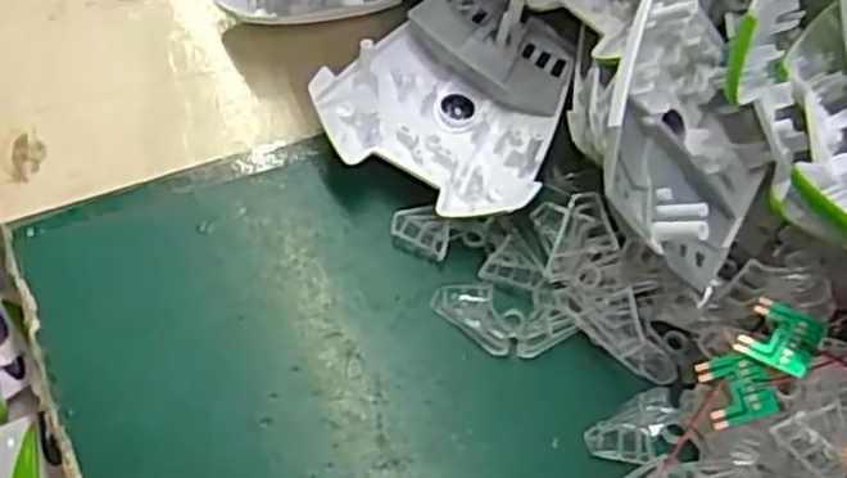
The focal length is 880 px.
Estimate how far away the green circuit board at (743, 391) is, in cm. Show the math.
Opposite edges: (726, 354), (748, 421)
True span ≈ 2.6 cm
Apparent span = √((748 − 726)² + (421 − 354)²) = 71 px
Distance = focal length × true span / apparent span = 880 × 2.6 / 71 = 32.2 cm
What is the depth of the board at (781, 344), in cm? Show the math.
Opposite edges: (737, 336), (807, 370)
True span ≈ 2.9 cm
Apparent span = √((807 − 737)² + (370 − 336)²) = 78 px
Distance = focal length × true span / apparent span = 880 × 2.9 / 78 = 32.7 cm
